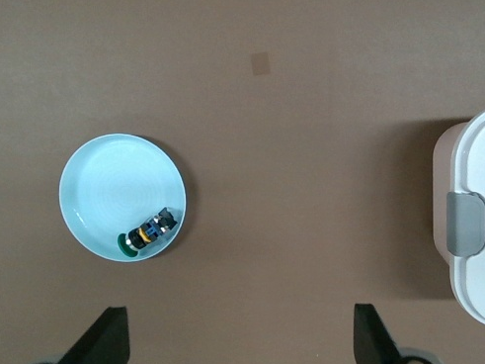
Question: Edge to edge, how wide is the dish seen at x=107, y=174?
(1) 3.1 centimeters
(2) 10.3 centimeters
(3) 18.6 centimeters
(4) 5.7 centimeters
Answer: (3)

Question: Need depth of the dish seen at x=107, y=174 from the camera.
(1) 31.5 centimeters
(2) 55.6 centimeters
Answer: (2)

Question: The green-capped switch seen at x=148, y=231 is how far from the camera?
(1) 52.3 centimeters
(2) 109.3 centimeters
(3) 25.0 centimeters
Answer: (1)

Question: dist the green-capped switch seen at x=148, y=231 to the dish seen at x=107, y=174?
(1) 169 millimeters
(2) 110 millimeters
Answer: (2)

